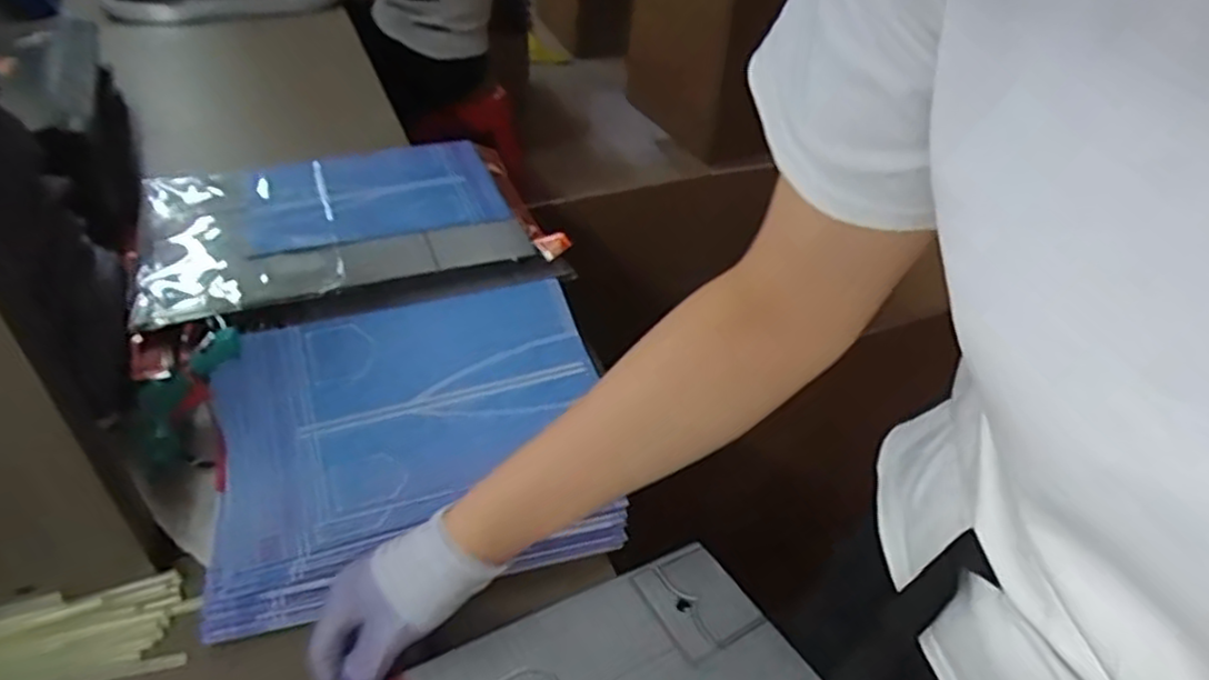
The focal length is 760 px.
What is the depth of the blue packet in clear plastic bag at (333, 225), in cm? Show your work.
Edges: (137, 263), (513, 189)
Actual span ≈ 41.9 cm
Span in the image = sqrt((513 - 137)^2 + (263 - 189)^2) = 383 px
Distance = focal length * actual span / span in the image = 760 * 41.9 / 383 = 83.1 cm
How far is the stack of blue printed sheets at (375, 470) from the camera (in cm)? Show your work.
Edges: (204, 598), (628, 502)
Actual span ≈ 33.8 cm
Span in the image = sqrt((628 - 204)^2 + (598 - 502)^2) = 435 px
Distance = focal length * actual span / span in the image = 760 * 33.8 / 435 = 59.1 cm
